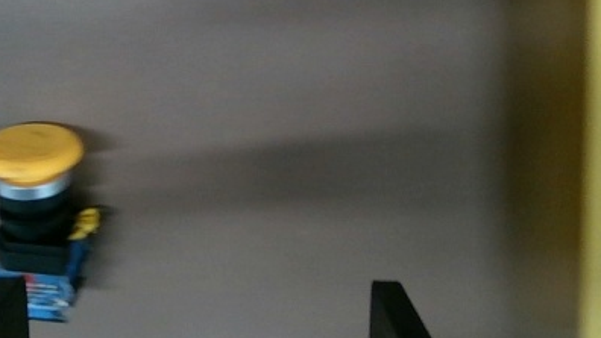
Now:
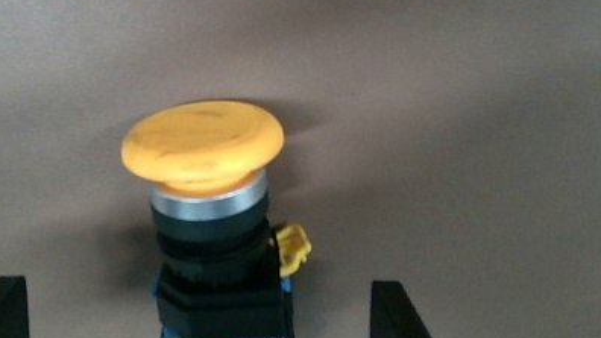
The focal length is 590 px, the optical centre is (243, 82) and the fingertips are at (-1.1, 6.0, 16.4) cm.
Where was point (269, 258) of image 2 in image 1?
[63, 227]
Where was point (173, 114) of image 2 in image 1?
[18, 130]
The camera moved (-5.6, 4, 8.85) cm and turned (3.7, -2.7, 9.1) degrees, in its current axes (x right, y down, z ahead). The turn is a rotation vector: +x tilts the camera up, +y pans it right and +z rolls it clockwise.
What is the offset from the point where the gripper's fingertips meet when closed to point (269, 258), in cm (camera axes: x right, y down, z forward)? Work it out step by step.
Match in image 1: (63, 227)
Lens distortion: small
Corrected for the turn = (63, 227) rotated by (-3.7, 2.7, -9.1) degrees = (118, 291)
Shift in x = 118 − 269 = -151 px
Pixels from centre = 118 − 243 = -125 px
Depth = (focal length × move right − pixels from centre × move ahead) ÷ shift = (590 × (-5.6) − (-125) × 8.85) ÷ (-151) = (-3304 − (-1106.25)) ÷ (-151) = -2197.75 ÷ (-151) = 14.6 cm
Right of the camera = (x − centre x) × depth ÷ focal length = (269 − 243) × 14.6 ÷ 590 = 0.6 cm
Down from the camera = (y − centre y) × depth ÷ focal length = (258 − 82) × 14.6 ÷ 590 = 4.4 cm
From the fingertips = (right, down, depth) − fingertips = (0.6, 4.4, 14.6) − (-1.1, 6.0, 16.4) = (1.7, -1.6, -1.8) cm
Between the fingers? no
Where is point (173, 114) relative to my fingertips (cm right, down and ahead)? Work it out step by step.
Match in image 1: (18, 130)
Lens distortion: small
Corrected for the turn = (18, 130) rotated by (-3.7, 2.7, -9.1) degrees = (61, 200)
Shift in x = 61 − 173 = -112 px
Pixels from centre = 61 − 243 = -182 px
Depth = (focal length × move right − pixels from centre × move ahead) ÷ shift = (590 × (-5.6) − (-182) × 8.85) ÷ (-112) = (-3304 − (-1610.7)) ÷ (-112) = -1693.3 ÷ (-112) = 15.1 cm
Right of the camera = (x − centre x) × depth ÷ focal length = (173 − 243) × 15.1 ÷ 590 = -1.8 cm
Down from the camera = (y − centre y) × depth ÷ focal length = (114 − 82) × 15.1 ÷ 590 = 0.8 cm
From the fingertips = (right, down, depth) − fingertips = (-1.8, 0.8, 15.1) − (-1.1, 6.0, 16.4) = (-0.7, -5.2, -1.3) cm
Between the fingers? no
